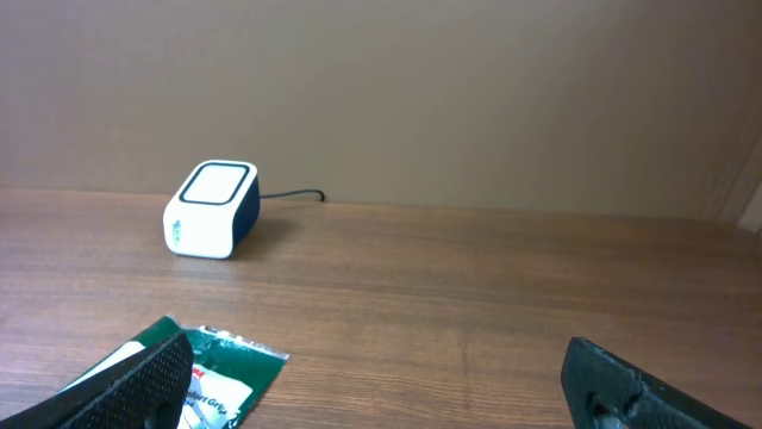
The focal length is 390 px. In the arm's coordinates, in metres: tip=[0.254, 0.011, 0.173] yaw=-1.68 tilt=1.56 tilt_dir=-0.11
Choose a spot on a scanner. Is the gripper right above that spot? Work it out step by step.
Scanner: pixel (213, 209)
Going straight down, the gripper lands: below the image
Gap right in the image ≈ -0.196 m
Gap up in the image ≈ 0.345 m
Image right, in the arm's axes = (cos(yaw), sin(yaw)) = (cos(-1.68), sin(-1.68)) = (-0.109, -0.994)
Image up, in the arm's axes = (-sin(yaw), cos(yaw)) = (0.994, -0.109)
Move = gap right · image right + gap up · image up = -0.196 · (-0.109, -0.994) + 0.345 · (0.994, -0.109) = (0.364, 0.157) m
New position = tip + move = (0.254, 0.011) + (0.364, 0.157) = (0.618, 0.168) m
Distance to move = √(0.364² + 0.157²) = 0.396 m
Lined up (within 0.02 m)? 0.396 ≥ 0.02, so no
